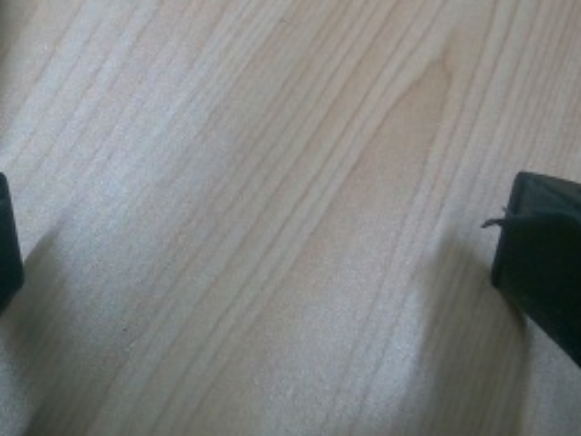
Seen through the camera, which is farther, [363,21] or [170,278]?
[363,21]

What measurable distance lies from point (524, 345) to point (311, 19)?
0.088 metres

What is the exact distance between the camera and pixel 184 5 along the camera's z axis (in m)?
0.119

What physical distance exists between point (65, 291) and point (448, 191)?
0.274ft

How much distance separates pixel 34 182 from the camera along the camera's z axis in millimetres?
97

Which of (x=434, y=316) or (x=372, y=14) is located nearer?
(x=434, y=316)

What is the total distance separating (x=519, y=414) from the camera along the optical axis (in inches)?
3.90

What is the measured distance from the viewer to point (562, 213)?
0.253ft

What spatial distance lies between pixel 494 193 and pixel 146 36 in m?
0.089

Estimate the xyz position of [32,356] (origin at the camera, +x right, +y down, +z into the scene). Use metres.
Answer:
(-0.049, 0.026, 0.087)

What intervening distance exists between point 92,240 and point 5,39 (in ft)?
0.190

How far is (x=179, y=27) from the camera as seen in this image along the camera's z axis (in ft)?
0.381

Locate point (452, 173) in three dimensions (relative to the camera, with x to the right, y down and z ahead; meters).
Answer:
(0.035, -0.010, 0.114)

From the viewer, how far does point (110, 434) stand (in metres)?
0.085

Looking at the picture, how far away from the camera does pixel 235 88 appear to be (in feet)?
0.369

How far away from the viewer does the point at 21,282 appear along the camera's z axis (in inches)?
3.45

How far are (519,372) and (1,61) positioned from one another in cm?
13.1

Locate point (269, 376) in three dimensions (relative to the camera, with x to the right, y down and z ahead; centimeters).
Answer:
(-0.4, 3.0, 9.3)

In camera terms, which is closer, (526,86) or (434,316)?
(434,316)

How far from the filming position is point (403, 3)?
128 millimetres
